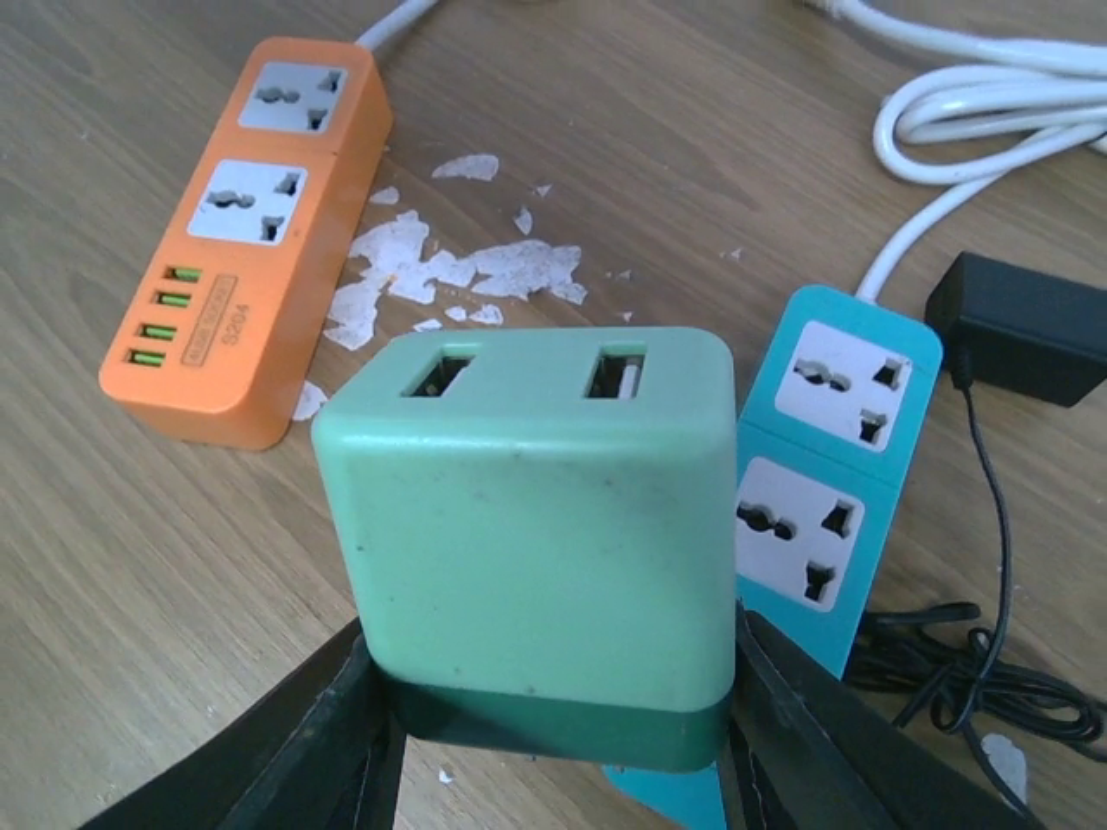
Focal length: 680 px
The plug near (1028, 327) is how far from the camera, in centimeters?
Roughly 20.7 cm.
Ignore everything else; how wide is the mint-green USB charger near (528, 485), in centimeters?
Best guess: 3.9 cm.
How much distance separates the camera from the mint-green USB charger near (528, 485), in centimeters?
Approximately 6.1 cm.
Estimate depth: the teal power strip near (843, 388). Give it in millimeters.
206 mm from the camera.
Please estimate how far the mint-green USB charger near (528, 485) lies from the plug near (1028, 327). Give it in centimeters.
They're about 21.0 cm apart.
